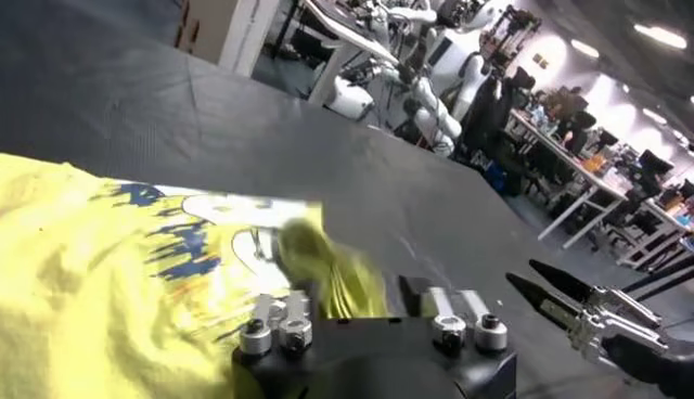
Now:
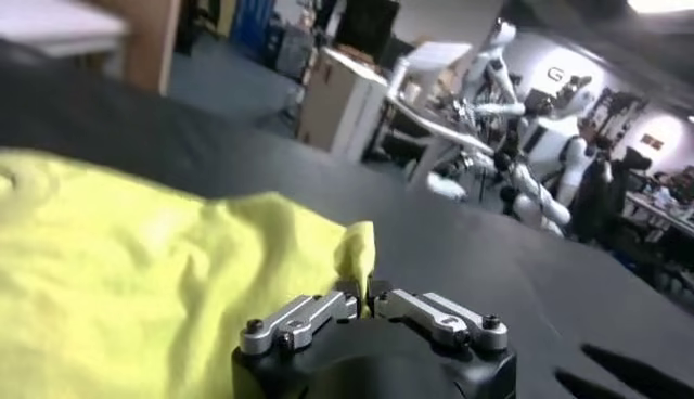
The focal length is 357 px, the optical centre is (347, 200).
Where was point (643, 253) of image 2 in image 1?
[515, 162]
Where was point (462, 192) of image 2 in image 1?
[370, 99]
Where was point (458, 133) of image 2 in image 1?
[365, 40]
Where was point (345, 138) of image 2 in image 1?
[239, 35]
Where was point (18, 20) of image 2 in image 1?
out of view
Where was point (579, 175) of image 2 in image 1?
[473, 91]
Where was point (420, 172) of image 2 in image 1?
[326, 79]
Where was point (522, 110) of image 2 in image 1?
[433, 17]
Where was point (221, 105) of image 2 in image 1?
out of view
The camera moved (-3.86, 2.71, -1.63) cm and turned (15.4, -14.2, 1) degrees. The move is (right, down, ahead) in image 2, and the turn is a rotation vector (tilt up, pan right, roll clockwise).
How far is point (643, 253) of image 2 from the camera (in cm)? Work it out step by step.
Same point in image 1: (515, 162)
Lens distortion: small
Corrected for the turn = (515, 162) rotated by (-15.4, 14.2, -1) degrees = (642, 257)
Shift in y = 257 - 253 = 4 px, too small to triangulate
Depth ≈ 269.3 cm
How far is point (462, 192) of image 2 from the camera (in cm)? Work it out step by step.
Same point in image 1: (370, 99)
Lens distortion: small
Corrected for the turn = (370, 99) rotated by (-15.4, 14.2, -1) degrees = (459, 194)
Shift in x = 459 - 462 = -3 px, too small to triangulate
Depth ≈ 300.3 cm
